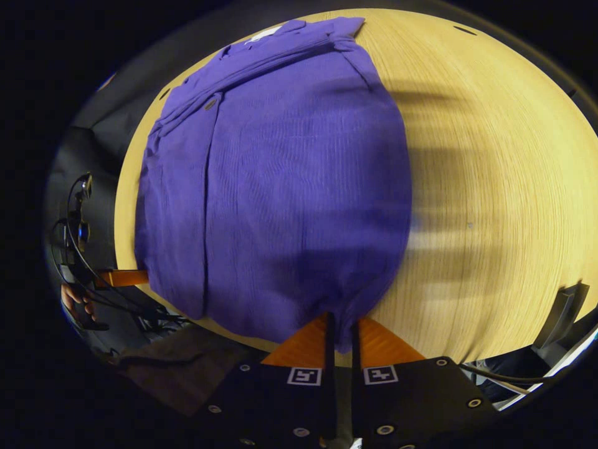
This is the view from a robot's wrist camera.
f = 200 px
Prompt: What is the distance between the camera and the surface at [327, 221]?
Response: Seen from the camera, the surface at [327, 221] lies at a depth of 0.125 m.

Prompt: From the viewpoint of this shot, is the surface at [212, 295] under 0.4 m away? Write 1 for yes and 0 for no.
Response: 1

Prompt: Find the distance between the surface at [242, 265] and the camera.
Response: The surface at [242, 265] lies at roughly 0.155 m from the camera.

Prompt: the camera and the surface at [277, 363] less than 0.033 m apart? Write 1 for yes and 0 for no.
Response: 0

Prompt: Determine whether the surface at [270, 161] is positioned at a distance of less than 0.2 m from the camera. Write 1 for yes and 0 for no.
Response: 1

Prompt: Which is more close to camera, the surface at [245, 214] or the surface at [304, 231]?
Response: Of the two, the surface at [245, 214] and the surface at [304, 231], the one nearest the camera is the surface at [304, 231].

